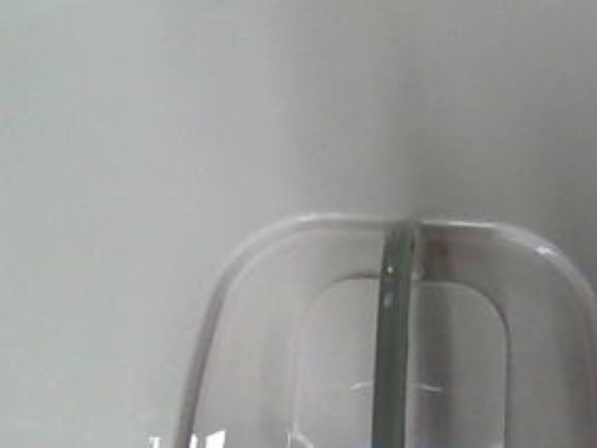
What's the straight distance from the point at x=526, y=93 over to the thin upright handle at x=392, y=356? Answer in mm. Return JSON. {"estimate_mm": 79}
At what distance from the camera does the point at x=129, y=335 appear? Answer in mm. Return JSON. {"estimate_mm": 194}
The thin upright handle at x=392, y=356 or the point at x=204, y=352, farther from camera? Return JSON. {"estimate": "point at x=204, y=352"}
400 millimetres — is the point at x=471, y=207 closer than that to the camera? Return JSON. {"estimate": true}
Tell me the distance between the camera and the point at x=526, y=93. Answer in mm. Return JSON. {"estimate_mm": 196}
